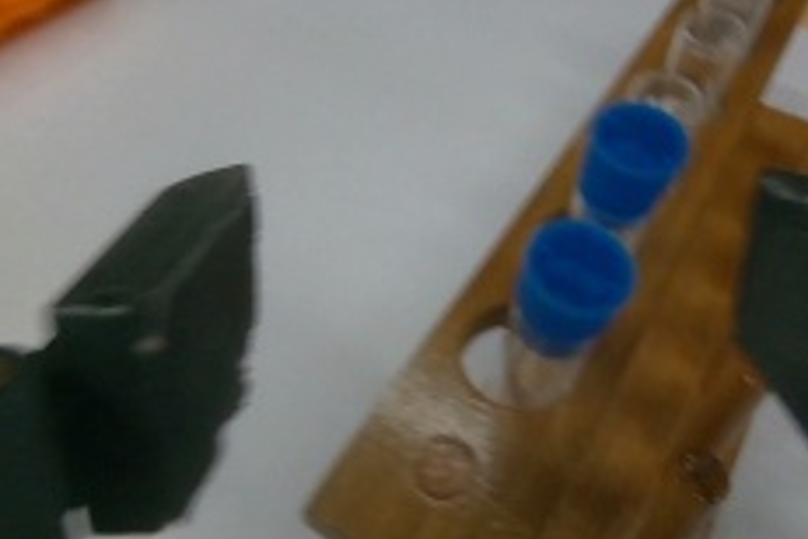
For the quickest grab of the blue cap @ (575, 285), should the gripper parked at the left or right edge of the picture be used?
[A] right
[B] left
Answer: A
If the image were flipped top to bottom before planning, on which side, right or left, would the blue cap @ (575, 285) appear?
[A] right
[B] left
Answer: A
